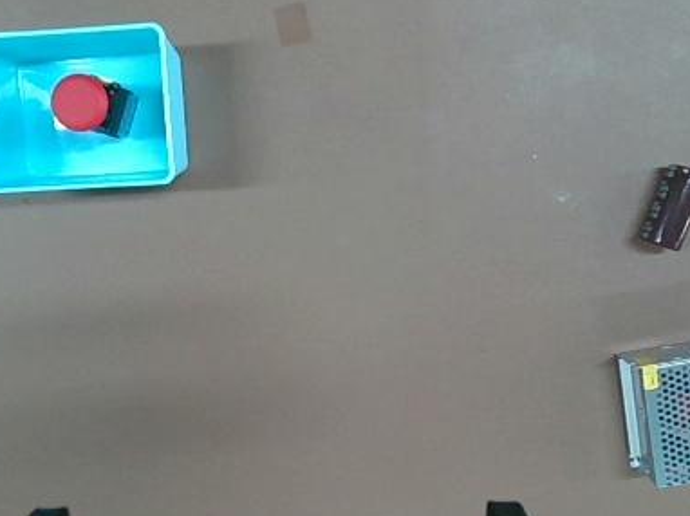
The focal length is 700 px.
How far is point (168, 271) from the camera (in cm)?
56.3
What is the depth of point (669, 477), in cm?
53.6
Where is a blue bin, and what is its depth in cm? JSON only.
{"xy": [22, 150], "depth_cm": 54.7}
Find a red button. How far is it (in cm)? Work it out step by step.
Pixel: (78, 96)
Opposite edges: (51, 102), (107, 102)
Size in pixels = 107 − 51 = 56 px
Actual size ≈ 3.9 cm
Depth = focal length × actual size / size in pixels = 700 × 3.9 / 56 = 48.8 cm
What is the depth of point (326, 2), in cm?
52.9
